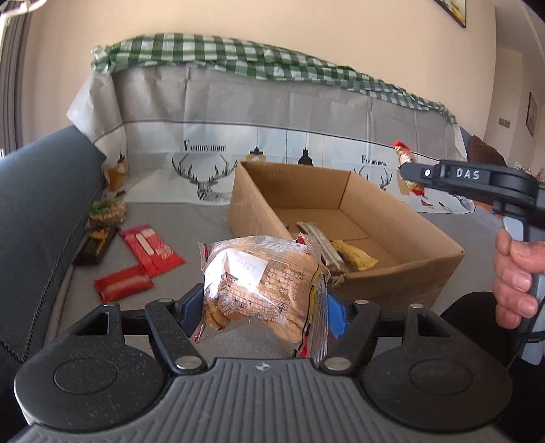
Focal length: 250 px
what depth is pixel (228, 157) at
~72.1 centimetres.
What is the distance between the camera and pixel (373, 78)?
~80.1 centimetres.
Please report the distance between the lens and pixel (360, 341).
~6.8 centimetres.
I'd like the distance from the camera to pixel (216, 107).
~66.3 centimetres.
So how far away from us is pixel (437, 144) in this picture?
~101.9 centimetres.
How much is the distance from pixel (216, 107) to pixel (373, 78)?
~62.9 centimetres.
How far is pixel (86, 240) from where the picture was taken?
~38.4 centimetres.
